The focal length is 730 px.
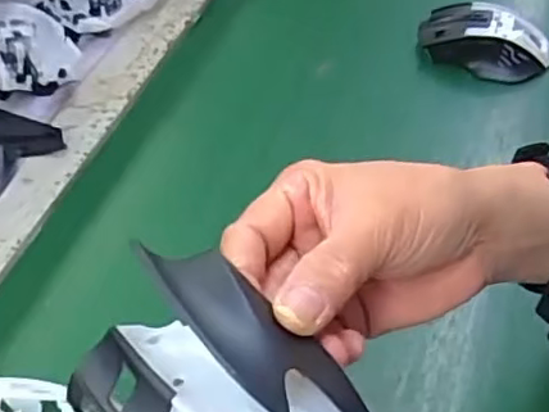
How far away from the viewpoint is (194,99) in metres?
0.596

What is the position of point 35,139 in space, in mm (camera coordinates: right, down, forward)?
(-179, -51, 604)

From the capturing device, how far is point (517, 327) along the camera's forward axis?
0.423 meters

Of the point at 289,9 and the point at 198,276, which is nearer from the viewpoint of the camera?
the point at 198,276

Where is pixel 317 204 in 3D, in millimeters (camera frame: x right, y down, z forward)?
(17, 0, 282)

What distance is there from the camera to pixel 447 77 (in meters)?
0.604

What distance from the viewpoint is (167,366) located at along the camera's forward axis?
9.68 inches

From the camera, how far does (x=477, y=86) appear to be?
0.601m

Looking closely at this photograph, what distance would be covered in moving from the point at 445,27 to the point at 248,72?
171 mm

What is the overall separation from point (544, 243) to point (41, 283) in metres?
0.356

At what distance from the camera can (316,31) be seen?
0.636 meters

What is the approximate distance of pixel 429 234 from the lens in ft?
0.864

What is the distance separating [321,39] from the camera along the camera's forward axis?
2.082 ft

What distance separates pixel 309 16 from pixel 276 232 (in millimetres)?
420

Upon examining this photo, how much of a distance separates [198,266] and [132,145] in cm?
34.3

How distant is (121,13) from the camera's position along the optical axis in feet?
2.282

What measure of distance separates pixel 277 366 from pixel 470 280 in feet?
0.344

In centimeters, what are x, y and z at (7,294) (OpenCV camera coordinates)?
(-17.2, 5.9, 52.2)

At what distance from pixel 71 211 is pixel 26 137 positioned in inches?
3.48
